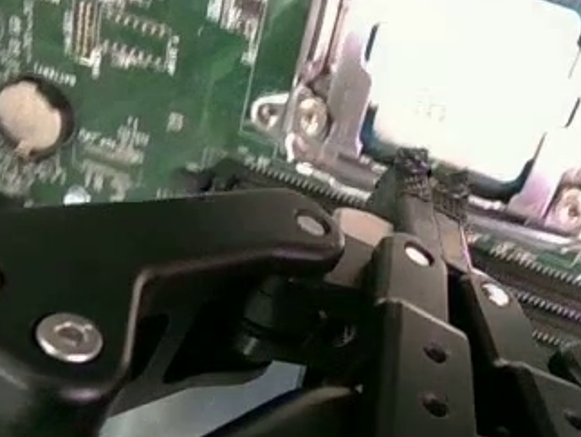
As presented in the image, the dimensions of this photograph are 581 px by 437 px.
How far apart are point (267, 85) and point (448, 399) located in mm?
124

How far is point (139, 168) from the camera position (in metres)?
0.213

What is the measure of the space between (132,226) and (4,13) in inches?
5.44

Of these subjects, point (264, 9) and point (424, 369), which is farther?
point (264, 9)

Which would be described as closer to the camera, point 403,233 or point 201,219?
point 201,219

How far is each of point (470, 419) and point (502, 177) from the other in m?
0.104

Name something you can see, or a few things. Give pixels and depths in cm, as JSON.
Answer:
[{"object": "chip", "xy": [479, 55], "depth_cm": 16.3}]

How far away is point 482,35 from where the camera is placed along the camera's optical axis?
161mm

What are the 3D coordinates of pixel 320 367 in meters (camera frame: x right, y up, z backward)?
(0.005, -0.023, -0.111)

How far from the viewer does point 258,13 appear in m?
0.183

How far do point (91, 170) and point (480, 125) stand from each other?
0.116 metres

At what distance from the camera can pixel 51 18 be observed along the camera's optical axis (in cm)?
20.2

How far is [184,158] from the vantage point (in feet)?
0.680

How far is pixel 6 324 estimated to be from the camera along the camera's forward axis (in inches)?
2.83

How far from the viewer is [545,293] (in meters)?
0.190

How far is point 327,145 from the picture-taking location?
0.609 feet

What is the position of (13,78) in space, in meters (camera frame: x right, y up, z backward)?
(-0.078, 0.040, -0.213)

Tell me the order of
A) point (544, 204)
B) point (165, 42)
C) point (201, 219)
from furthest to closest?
1. point (165, 42)
2. point (544, 204)
3. point (201, 219)
